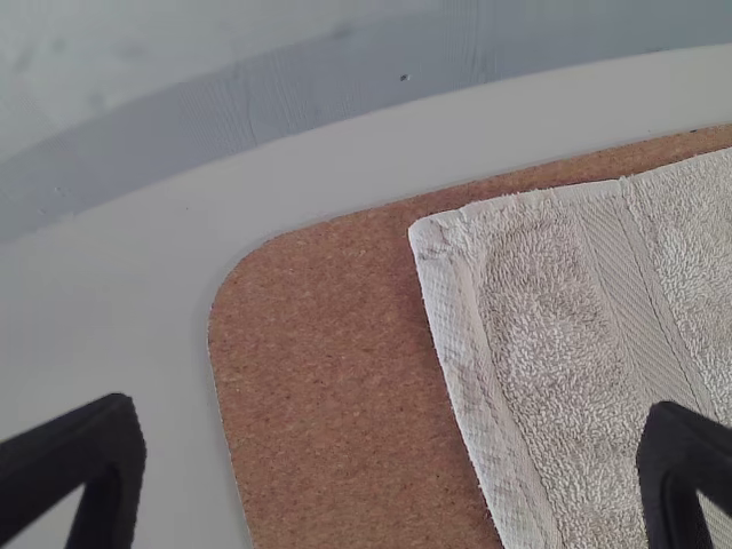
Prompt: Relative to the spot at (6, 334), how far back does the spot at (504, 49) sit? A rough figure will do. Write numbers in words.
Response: Thirty-eight centimetres.

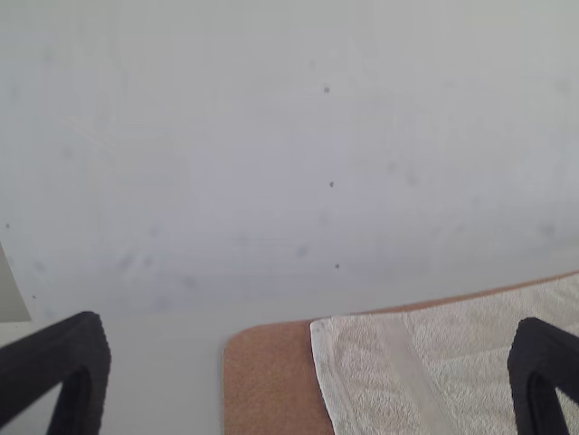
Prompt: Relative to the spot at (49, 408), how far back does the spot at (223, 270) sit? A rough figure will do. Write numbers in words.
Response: Forty-four centimetres.

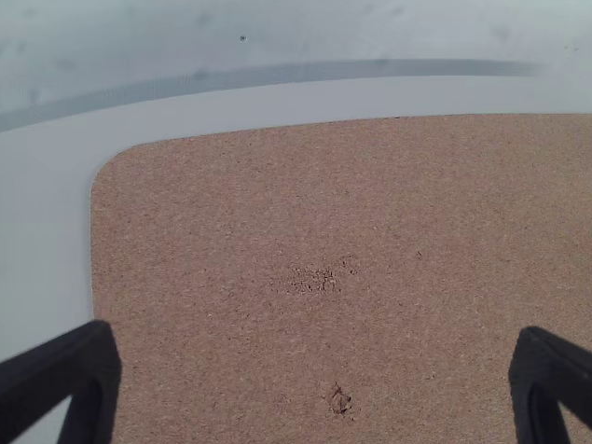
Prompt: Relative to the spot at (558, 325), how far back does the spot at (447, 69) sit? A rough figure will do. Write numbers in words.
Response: Forty-eight centimetres.

